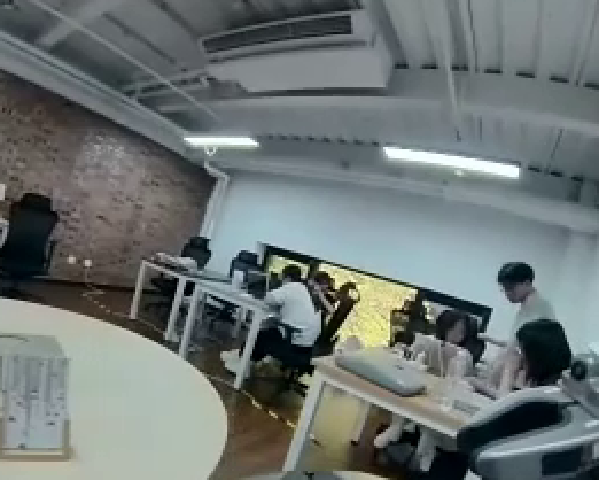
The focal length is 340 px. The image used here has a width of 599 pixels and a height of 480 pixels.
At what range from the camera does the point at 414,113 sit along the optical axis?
3316 mm

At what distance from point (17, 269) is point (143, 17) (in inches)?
101.44

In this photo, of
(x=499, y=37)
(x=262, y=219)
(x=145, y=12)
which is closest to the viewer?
(x=499, y=37)

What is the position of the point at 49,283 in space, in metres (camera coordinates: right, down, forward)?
(-3.086, 0.454, 3.697)

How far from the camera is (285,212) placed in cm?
508.4

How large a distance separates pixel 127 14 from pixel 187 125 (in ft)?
7.082

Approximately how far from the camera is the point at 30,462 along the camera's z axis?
0.319 meters

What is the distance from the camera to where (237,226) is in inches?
212.63

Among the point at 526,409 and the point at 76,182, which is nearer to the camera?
the point at 526,409

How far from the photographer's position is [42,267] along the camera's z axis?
2.911 m

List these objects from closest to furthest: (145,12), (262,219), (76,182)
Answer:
(145,12) → (76,182) → (262,219)

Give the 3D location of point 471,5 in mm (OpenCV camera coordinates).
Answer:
(1085, -1532, 1939)

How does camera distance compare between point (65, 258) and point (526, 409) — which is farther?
point (65, 258)

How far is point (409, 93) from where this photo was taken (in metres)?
2.674

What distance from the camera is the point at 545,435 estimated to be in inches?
8.25

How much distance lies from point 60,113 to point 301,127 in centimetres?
293.0

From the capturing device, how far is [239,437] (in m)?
1.961

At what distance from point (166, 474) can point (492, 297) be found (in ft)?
13.454

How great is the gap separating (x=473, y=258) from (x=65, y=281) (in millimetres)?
5118

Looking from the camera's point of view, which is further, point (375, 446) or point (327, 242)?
point (327, 242)

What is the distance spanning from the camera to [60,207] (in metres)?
3.791

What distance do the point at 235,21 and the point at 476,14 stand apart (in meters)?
1.850

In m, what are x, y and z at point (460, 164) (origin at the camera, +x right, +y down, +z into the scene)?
(1.391, -0.686, 2.890)
